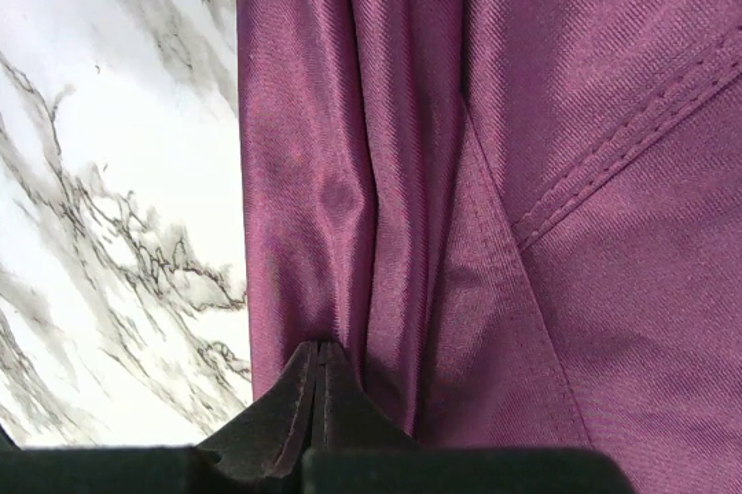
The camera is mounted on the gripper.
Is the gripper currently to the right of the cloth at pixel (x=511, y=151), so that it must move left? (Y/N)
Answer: N.
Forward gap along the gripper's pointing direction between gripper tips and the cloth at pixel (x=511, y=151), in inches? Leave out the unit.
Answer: 0.4
